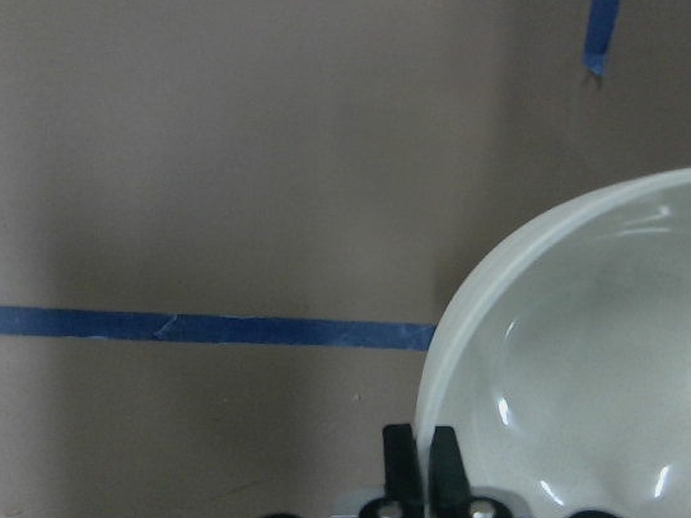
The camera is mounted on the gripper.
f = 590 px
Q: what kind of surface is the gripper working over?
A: Plain brownish-grey tabletop
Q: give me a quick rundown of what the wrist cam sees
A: A shiny white bowl-like dish fills the right side, cut off by the frame, with the dark gripper fingers at its rim along the bottom edge. It's over a brownish-grey surface with a strip of blue tape running across and another short piece at the top right.
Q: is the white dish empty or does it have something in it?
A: The part of it in view looks empty.
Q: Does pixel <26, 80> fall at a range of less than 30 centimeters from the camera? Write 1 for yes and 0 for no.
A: 1
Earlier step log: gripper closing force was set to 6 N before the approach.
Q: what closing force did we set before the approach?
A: The closing force was set to 6 N.
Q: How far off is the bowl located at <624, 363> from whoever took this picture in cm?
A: The camera sees the bowl located at <624, 363> at a depth of 20.4 centimeters.
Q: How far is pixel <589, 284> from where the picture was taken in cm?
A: The estimated depth of pixel <589, 284> from the camera is 19.7 centimeters.
